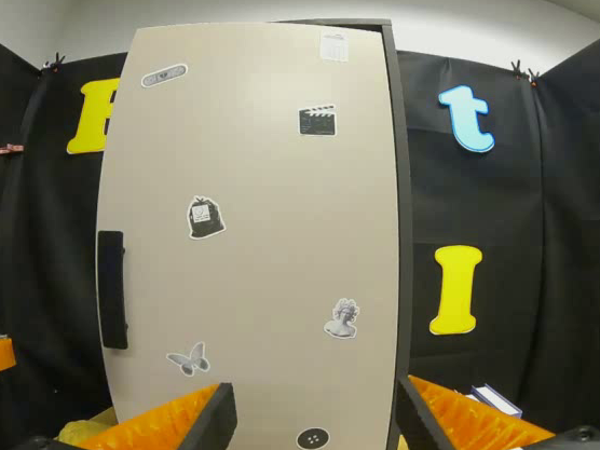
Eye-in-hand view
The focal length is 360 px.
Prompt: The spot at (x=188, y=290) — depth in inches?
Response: 12.1 inches

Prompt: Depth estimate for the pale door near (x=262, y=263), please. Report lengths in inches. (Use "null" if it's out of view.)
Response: 12.5 inches

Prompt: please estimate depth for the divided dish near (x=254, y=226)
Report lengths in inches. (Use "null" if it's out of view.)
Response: null

